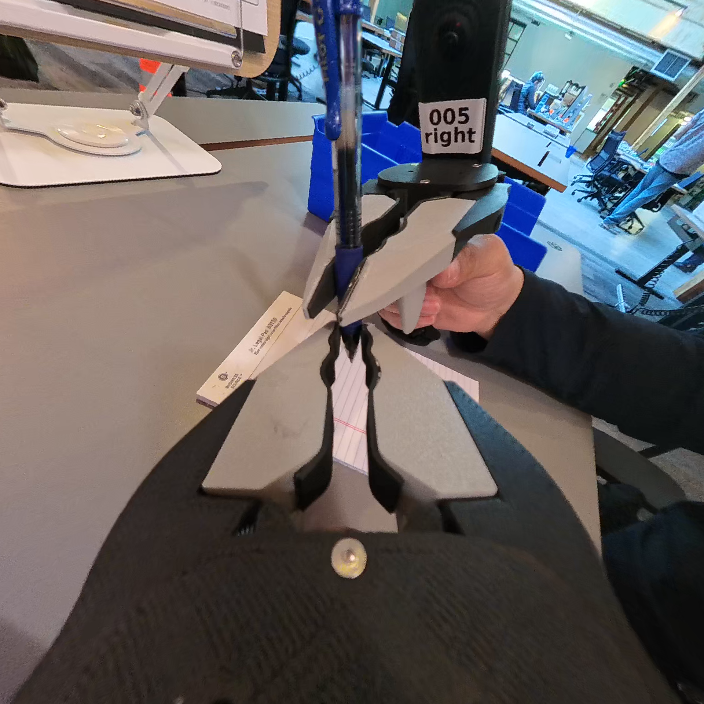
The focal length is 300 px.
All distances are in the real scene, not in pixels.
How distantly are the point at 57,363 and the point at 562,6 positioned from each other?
8.251 meters

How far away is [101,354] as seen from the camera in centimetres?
19.1

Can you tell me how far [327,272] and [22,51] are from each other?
2399mm

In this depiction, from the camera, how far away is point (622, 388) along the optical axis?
282 mm

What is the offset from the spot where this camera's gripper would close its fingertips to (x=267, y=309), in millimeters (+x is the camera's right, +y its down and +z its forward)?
(-73, -23, 105)

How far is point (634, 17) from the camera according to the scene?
15.344 ft

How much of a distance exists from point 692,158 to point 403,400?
17.328 ft

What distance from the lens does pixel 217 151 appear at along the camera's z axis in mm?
424

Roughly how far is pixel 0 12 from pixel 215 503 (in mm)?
323

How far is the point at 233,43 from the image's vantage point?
294 millimetres

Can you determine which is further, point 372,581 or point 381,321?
point 381,321

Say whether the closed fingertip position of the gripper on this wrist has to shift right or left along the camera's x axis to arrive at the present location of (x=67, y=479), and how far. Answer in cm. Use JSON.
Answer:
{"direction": "left", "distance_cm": 14.1}

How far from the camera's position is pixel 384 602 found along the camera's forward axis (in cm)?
4.5

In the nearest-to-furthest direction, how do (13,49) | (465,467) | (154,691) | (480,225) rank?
(154,691) → (465,467) → (480,225) → (13,49)

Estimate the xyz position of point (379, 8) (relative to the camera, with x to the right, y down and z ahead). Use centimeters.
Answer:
(45.1, -567.8, 487.8)

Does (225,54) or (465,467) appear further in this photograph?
(225,54)

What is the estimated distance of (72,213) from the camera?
0.260 meters

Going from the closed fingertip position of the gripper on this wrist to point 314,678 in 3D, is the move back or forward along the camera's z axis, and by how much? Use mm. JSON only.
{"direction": "back", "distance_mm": 115}

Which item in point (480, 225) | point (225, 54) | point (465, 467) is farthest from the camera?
point (225, 54)

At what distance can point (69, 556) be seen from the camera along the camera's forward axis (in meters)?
0.131

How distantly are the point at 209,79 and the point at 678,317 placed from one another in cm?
475.9

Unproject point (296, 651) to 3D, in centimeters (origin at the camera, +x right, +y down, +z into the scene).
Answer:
(-0.8, 4.1, 4.0)

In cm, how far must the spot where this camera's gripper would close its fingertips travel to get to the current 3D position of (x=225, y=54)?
32.2

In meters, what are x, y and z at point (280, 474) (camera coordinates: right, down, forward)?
(-0.016, 0.028, 0.067)

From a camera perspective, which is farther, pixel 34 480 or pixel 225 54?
pixel 225 54

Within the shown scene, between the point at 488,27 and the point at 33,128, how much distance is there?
17.11 inches

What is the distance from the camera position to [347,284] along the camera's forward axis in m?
0.123
